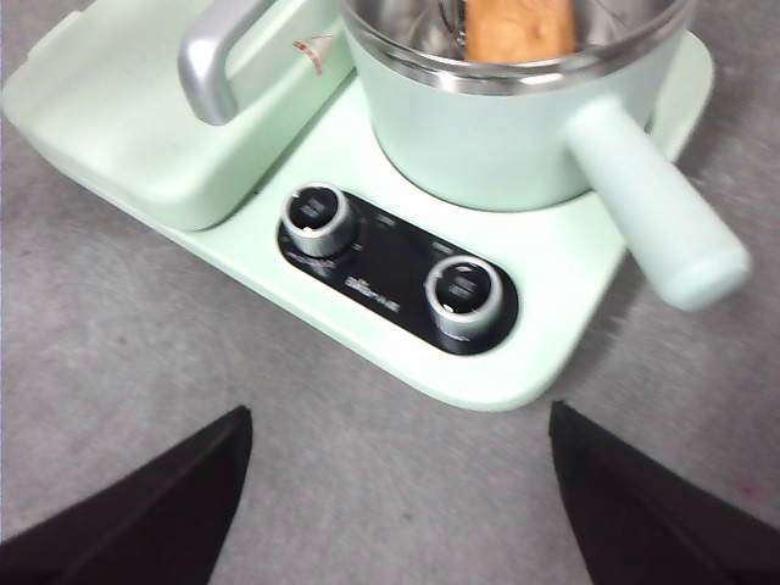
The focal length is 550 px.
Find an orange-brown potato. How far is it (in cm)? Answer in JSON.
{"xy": [507, 31], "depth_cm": 23.5}
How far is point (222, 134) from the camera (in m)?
0.285
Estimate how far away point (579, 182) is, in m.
0.264
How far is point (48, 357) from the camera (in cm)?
34.7
